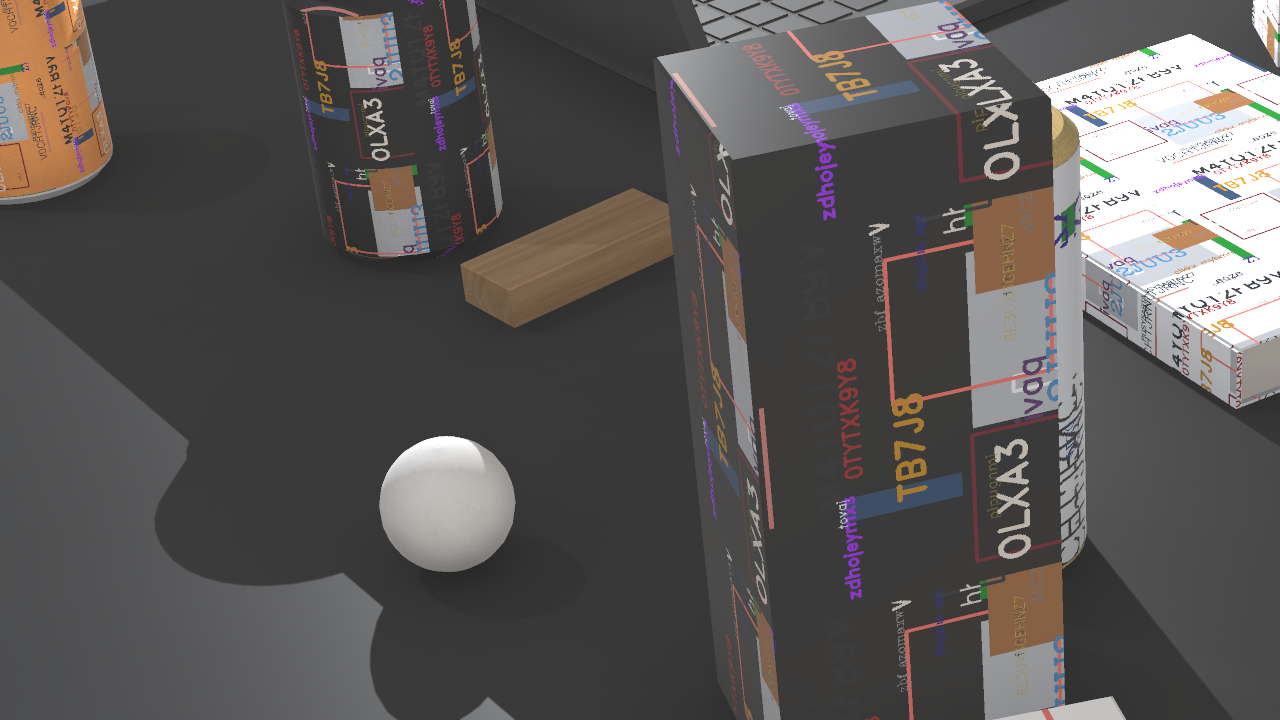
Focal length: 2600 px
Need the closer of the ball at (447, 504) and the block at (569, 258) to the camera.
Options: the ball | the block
the ball
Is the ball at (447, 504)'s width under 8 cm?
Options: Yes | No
Yes
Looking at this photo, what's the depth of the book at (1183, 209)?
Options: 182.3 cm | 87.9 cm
87.9 cm
